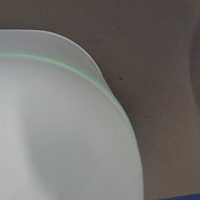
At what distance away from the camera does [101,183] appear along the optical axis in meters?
0.153

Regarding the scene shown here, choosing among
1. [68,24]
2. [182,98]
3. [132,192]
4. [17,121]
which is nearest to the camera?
[17,121]

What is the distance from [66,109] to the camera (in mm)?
146

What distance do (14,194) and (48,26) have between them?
18.9cm

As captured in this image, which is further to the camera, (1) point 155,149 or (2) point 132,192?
(1) point 155,149

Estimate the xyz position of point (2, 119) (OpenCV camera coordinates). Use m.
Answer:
(-0.037, 0.007, 0.138)

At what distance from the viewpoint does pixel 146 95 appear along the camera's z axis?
32.7 cm

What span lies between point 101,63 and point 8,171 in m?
0.188

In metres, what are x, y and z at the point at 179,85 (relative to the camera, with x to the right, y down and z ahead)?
(0.066, -0.012, 0.327)

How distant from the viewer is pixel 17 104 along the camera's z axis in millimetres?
140

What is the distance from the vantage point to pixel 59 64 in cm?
15.7

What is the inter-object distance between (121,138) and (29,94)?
4.4 cm

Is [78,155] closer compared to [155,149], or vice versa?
[78,155]

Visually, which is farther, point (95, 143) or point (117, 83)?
point (117, 83)

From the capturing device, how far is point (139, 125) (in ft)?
1.099

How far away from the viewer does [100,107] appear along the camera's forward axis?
0.156m

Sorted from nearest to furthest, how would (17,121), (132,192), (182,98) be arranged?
1. (17,121)
2. (132,192)
3. (182,98)

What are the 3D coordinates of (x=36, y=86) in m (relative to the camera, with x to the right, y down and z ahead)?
(-0.025, -0.006, 0.145)

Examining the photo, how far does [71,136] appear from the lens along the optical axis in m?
0.146

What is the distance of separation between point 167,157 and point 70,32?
0.144m

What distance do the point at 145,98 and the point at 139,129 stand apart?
0.029 meters

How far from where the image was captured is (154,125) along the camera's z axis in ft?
1.103

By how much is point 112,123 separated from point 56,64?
0.113ft
